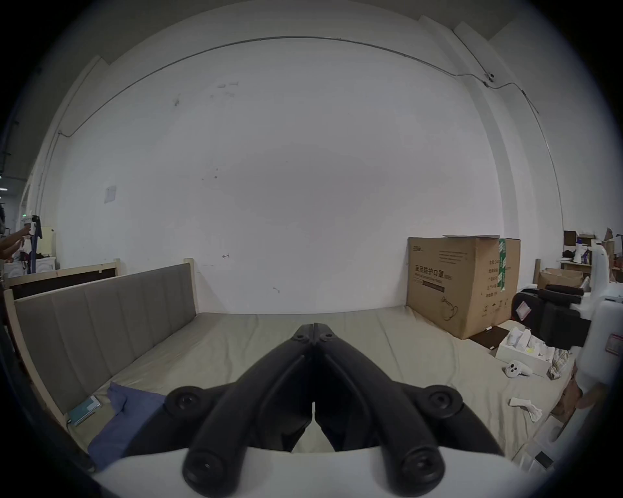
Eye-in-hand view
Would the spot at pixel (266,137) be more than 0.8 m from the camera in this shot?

yes

